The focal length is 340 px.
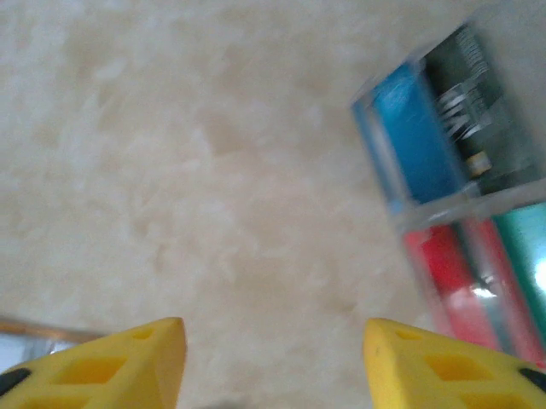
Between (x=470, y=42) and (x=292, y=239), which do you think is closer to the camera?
(x=470, y=42)

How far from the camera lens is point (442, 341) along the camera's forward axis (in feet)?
0.245

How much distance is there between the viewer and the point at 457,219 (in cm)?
19.9

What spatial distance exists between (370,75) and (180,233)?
0.185m

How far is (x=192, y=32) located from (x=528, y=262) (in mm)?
271

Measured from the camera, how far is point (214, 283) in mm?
233

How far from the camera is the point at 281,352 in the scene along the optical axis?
0.745 ft

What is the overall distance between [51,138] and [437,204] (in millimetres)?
272

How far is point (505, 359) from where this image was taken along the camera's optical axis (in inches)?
2.63

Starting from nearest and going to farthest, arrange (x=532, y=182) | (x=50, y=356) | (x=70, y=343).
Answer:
(x=50, y=356)
(x=532, y=182)
(x=70, y=343)

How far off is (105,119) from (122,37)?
67 mm

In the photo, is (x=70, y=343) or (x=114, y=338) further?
(x=70, y=343)

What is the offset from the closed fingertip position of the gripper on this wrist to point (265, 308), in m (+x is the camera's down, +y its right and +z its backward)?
(0.034, -0.006, -0.137)

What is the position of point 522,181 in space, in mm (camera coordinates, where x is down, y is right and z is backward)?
(-14, 134, -179)

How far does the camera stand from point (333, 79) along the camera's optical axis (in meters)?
0.254

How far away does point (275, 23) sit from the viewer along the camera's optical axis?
25.9 centimetres

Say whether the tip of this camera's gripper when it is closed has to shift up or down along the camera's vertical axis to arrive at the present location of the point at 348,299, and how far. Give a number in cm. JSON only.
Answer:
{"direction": "down", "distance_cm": 2.8}

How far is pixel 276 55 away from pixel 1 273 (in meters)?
0.252

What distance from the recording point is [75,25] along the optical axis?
10.09 inches

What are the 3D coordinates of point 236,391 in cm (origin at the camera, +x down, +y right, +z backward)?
(12.3, -2.4, -22.3)

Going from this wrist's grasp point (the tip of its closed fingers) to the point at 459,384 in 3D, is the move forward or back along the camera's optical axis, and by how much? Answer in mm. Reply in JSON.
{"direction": "back", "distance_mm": 35}

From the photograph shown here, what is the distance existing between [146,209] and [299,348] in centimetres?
14.4

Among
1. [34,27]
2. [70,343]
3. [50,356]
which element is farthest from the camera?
[34,27]

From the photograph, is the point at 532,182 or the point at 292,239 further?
the point at 292,239

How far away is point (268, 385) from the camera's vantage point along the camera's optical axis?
224 millimetres

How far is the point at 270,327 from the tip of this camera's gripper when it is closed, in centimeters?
14.4

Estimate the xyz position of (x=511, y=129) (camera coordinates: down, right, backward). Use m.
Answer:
(-0.042, 0.126, -0.176)
